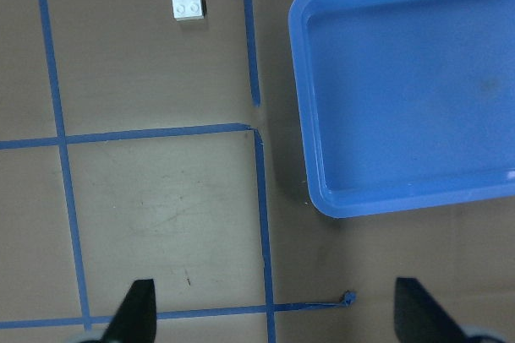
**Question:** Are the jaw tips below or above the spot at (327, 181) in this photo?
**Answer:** Below

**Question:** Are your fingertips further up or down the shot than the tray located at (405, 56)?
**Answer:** Down

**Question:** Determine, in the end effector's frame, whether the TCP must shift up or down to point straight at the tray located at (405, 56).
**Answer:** Up

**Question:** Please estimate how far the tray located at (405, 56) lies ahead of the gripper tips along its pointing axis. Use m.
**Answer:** About 0.324 meters

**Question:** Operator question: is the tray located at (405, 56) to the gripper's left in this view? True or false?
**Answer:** False

